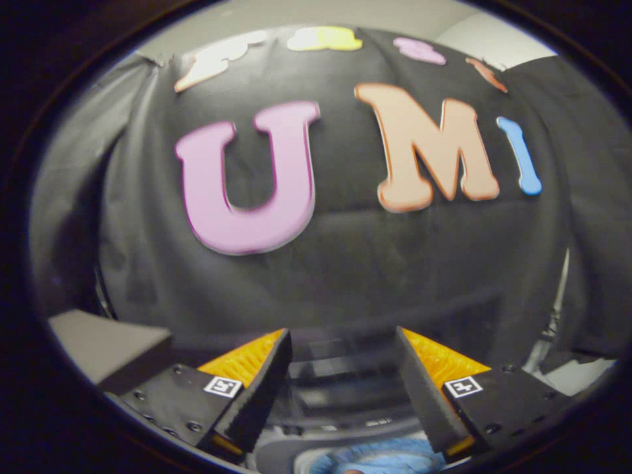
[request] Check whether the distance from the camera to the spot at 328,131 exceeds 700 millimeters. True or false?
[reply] false
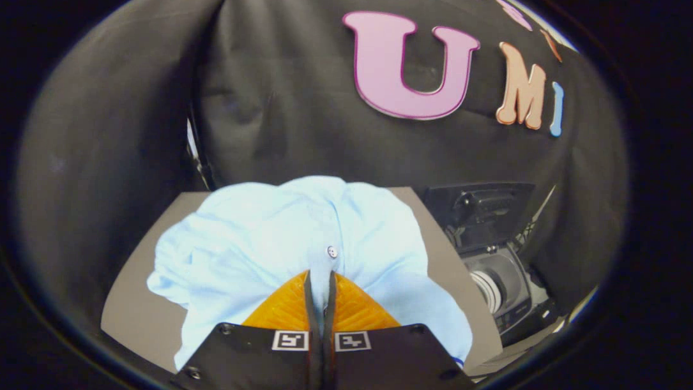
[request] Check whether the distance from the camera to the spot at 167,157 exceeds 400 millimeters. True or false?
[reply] false
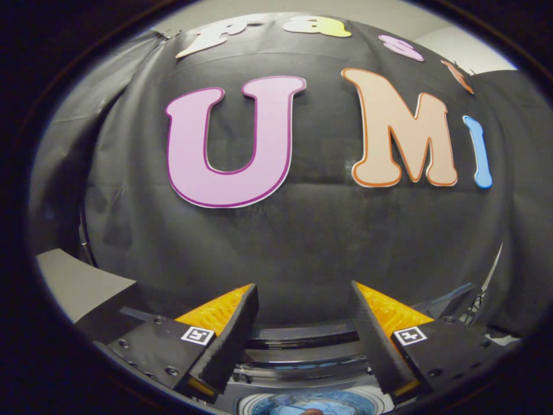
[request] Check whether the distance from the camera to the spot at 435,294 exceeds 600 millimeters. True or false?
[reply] false
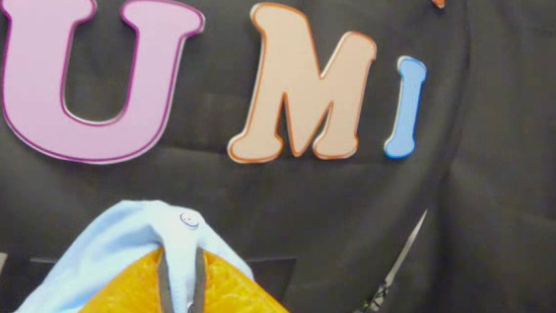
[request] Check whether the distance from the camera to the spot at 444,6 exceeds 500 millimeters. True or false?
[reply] true
